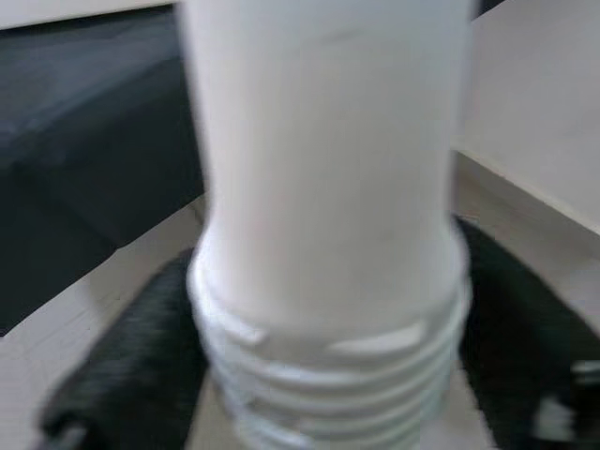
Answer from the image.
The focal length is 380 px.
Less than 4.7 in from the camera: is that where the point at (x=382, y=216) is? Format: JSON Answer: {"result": true}
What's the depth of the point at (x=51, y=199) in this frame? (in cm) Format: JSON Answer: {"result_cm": 26.1}
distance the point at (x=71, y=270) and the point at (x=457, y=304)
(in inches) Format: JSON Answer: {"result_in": 12.6}
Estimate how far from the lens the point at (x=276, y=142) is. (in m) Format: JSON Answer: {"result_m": 0.061}
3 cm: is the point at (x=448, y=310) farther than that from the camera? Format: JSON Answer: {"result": true}
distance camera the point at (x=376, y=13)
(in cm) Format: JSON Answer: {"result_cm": 5.4}
